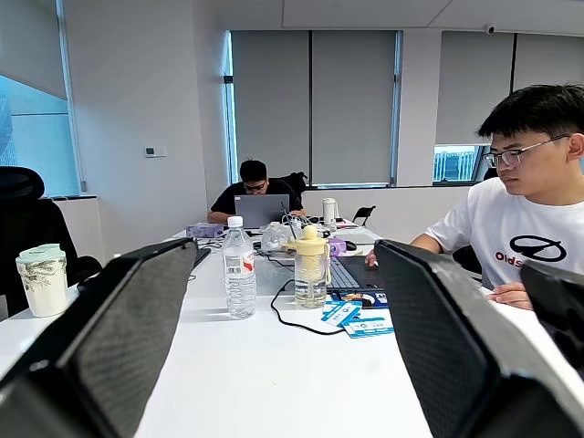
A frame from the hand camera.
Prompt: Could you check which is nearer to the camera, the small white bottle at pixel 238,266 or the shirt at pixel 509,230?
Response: the small white bottle

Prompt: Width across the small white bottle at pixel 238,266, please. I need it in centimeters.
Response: ~6.5 cm

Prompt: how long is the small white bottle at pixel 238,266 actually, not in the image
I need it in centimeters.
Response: ~23.0 cm

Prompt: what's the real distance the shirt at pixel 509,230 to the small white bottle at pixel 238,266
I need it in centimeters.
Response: ~78.4 cm

